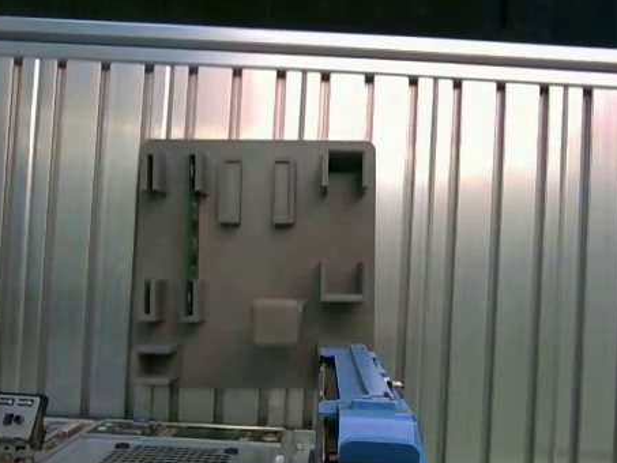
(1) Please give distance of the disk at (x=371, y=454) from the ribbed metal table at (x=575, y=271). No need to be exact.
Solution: My estimate is 43 centimetres.
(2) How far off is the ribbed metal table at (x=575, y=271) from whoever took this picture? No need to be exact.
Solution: Around 47 centimetres.
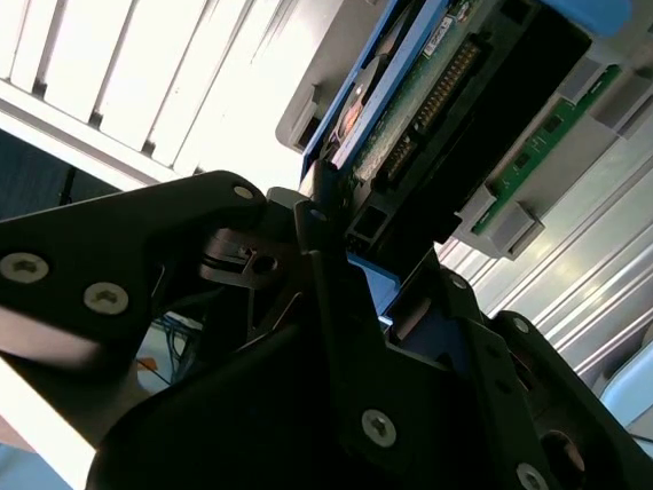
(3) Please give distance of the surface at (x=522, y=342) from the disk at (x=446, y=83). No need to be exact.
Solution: My estimate is 7 centimetres.
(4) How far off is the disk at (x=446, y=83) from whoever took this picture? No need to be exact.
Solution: Around 11 centimetres.
